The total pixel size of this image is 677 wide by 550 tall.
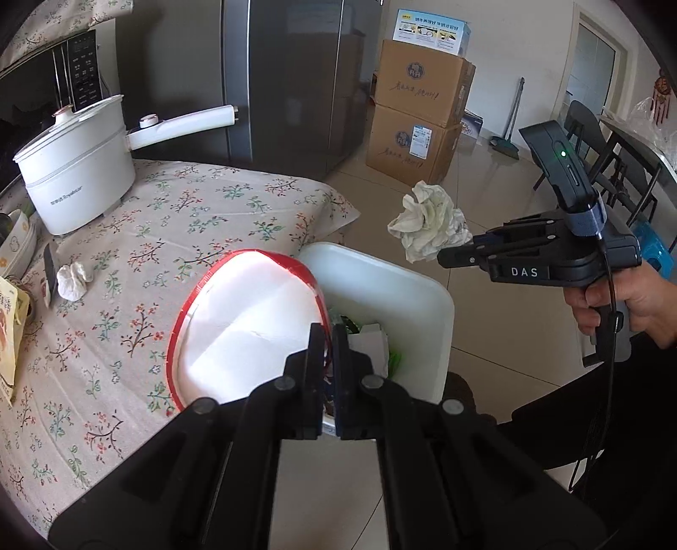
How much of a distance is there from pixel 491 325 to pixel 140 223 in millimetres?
818

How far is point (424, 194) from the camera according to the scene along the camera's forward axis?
19.8 centimetres

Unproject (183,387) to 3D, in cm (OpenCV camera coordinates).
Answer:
(-9.1, 7.7, 13.4)

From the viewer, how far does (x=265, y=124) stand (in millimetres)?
495

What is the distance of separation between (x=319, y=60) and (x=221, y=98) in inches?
12.34

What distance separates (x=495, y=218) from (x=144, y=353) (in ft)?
4.07

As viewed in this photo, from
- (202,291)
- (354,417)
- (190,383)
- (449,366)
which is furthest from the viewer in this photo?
(449,366)

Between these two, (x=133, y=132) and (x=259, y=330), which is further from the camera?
(x=133, y=132)

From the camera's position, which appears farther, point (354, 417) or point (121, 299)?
point (121, 299)

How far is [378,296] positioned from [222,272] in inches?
10.62

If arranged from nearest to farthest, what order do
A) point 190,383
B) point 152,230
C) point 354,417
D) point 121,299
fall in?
point 354,417, point 190,383, point 121,299, point 152,230

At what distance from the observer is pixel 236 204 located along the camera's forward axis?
337 millimetres

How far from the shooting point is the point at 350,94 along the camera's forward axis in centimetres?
83.4

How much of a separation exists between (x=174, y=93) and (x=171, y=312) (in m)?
0.58

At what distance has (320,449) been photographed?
392 millimetres

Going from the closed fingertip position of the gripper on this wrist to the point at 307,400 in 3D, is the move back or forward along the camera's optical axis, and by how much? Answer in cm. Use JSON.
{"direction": "back", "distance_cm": 5.8}

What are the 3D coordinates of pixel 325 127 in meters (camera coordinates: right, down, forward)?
(-0.007, -0.453, 0.766)

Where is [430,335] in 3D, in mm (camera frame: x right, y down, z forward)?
(148, 100, 344)

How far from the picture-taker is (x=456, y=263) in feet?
0.69

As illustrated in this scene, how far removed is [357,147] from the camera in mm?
1164

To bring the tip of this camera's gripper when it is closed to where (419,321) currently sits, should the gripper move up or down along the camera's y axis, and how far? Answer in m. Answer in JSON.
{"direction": "down", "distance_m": 0.050}

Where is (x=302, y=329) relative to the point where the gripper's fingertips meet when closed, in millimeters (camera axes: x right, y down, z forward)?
(-13, -1, 5)

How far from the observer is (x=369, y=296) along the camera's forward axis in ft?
1.30

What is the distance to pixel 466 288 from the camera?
68.8 centimetres

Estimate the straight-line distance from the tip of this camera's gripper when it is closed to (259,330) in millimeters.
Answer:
40

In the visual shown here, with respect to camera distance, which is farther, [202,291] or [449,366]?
[449,366]

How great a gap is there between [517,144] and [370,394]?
9.049 ft
